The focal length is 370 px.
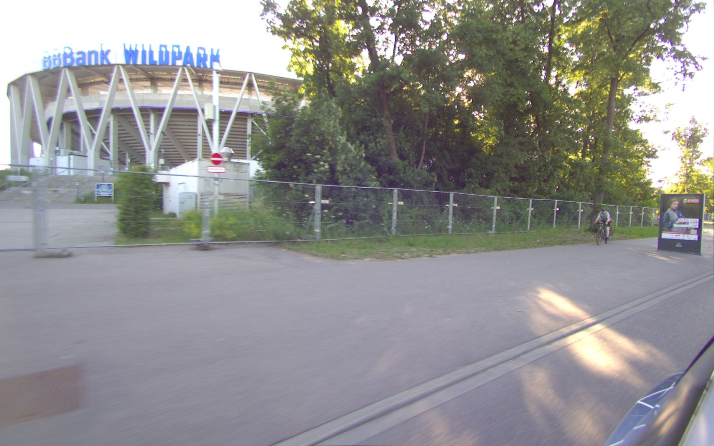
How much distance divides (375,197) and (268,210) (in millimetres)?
5225

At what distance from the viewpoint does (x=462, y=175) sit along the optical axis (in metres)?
22.9

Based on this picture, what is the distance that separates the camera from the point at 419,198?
18.5m

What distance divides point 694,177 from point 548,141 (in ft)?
227

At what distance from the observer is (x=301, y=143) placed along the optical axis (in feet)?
45.2

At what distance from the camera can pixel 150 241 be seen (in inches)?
427

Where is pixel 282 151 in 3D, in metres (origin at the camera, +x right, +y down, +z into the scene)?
(-2.63, -2.48, 14.00)

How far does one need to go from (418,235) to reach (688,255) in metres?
9.72

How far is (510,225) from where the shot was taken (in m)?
20.1

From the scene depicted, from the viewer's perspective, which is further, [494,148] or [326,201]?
[494,148]

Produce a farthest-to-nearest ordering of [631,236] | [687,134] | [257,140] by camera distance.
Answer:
[687,134], [631,236], [257,140]

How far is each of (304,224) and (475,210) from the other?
462 inches

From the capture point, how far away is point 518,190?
23.7 m

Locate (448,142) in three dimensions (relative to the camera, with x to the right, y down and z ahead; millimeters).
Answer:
(6171, -4693, 23662)

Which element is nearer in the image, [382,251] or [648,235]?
[382,251]

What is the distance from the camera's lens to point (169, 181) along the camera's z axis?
2491 centimetres

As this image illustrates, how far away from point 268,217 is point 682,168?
8959 cm

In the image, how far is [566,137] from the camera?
2713cm

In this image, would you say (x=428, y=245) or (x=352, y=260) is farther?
(x=428, y=245)

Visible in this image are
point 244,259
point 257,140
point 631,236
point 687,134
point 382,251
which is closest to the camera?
point 244,259

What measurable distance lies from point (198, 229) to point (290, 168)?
4.53m

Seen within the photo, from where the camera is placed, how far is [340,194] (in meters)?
13.9

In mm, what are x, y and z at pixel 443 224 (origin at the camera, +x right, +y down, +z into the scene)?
(4043, 259, 16327)
